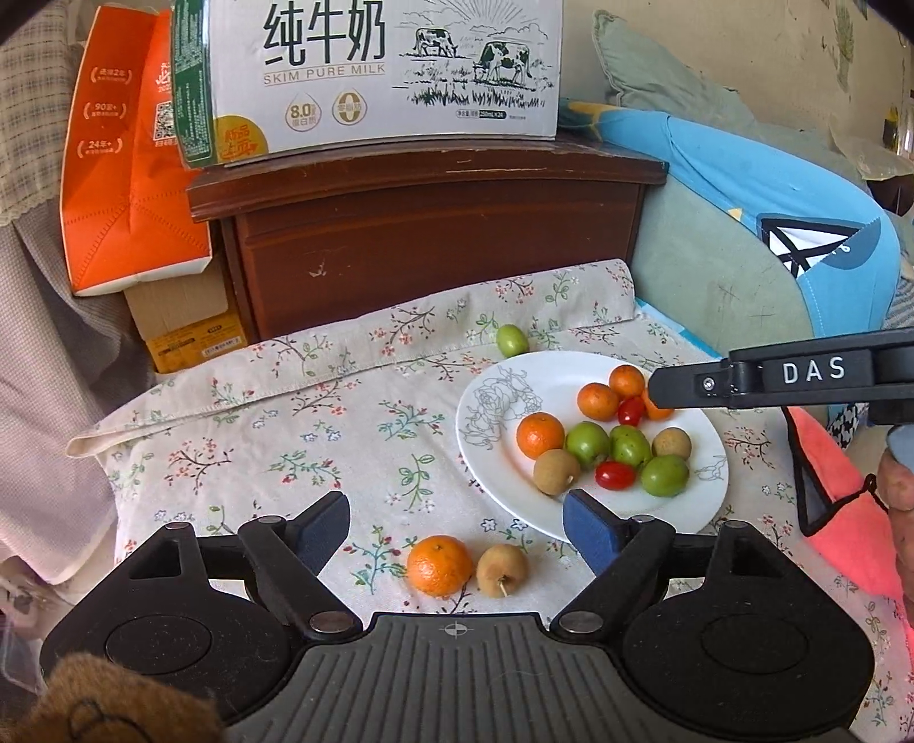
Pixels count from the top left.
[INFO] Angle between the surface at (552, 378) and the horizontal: 17 deg
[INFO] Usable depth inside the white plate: 1.3 cm
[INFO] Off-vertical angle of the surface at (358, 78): 3 deg
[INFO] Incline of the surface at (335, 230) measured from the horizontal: 88 deg
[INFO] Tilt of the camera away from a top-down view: 54 deg
